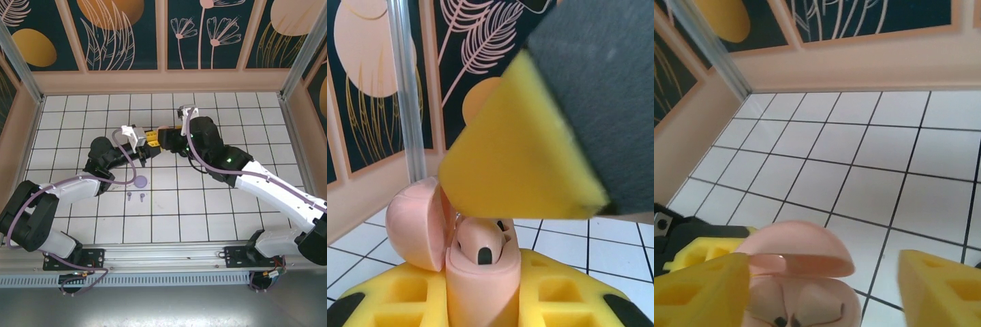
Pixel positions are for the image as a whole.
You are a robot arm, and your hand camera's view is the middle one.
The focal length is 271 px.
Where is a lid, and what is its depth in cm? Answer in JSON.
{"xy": [421, 222], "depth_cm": 6.6}
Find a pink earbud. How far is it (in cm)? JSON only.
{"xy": [480, 244], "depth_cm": 6.7}
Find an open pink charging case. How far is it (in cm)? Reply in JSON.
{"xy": [480, 283], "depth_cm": 6.2}
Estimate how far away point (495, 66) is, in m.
0.681
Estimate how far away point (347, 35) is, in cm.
59.3
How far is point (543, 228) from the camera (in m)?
0.590
